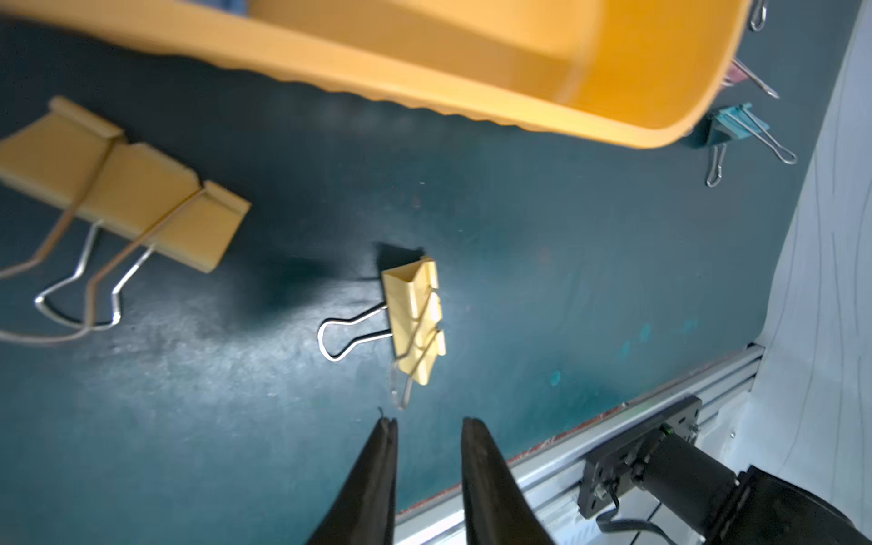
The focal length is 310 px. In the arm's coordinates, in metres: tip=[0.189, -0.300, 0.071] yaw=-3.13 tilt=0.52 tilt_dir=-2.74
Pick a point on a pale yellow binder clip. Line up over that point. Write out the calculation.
Pale yellow binder clip: pixel (414, 321)
Going straight down, the gripper lands at: (369, 340)
Error right in the picture ~ 0.018 m
Error up in the picture ~ 0.011 m
Picture right, in the arm's axes = (cos(yaw), sin(yaw)) = (cos(-3.13), sin(-3.13)) = (-1.000, -0.012)
Picture up, in the arm's axes = (-sin(yaw), cos(yaw)) = (0.012, -1.000)
Move = error right * picture right + error up * picture up = 0.018 * (-1.000, -0.012) + 0.011 * (0.012, -1.000) = (-0.018, -0.011) m
Goal = tip + move = (0.189, -0.300) + (-0.018, -0.011) = (0.171, -0.311) m
Length of the move = sqrt((-0.018)**2 + (-0.011)**2) = 0.021 m
Lined up already (within 0.02 m)? 0.021 >= 0.02, so no
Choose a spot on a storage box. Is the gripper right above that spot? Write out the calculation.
Storage box: pixel (424, 95)
Going straight down, the gripper lands at: (369, 340)
Error right in the picture ~ -0.003 m
Error up in the picture ~ 0.089 m
Picture right, in the arm's axes = (cos(yaw), sin(yaw)) = (cos(-3.13), sin(-3.13)) = (-1.000, -0.012)
Picture up, in the arm's axes = (-sin(yaw), cos(yaw)) = (0.012, -1.000)
Move = error right * picture right + error up * picture up = -0.003 * (-1.000, -0.012) + 0.089 * (0.012, -1.000) = (0.004, -0.089) m
Goal = tip + move = (0.189, -0.300) + (0.004, -0.089) = (0.193, -0.389) m
Length of the move = sqrt(0.004**2 + (-0.089)**2) = 0.089 m
Lined up (within 0.02 m)? 0.089 >= 0.02, so no
